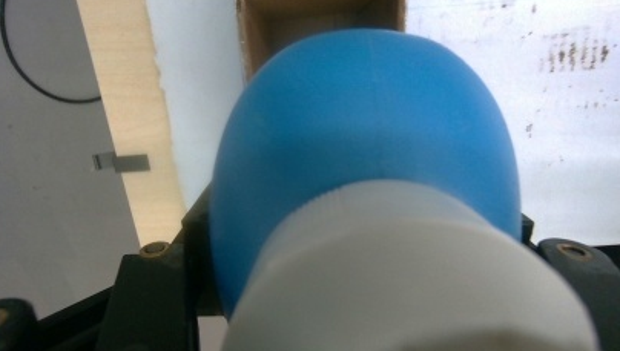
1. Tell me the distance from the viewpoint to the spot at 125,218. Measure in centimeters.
111.0
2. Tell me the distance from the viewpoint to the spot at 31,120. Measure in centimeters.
101.0
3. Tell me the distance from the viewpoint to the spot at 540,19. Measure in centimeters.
35.0
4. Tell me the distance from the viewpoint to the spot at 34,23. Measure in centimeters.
92.6
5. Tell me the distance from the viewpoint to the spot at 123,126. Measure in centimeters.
39.8
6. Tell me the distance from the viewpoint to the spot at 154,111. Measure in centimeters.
39.1
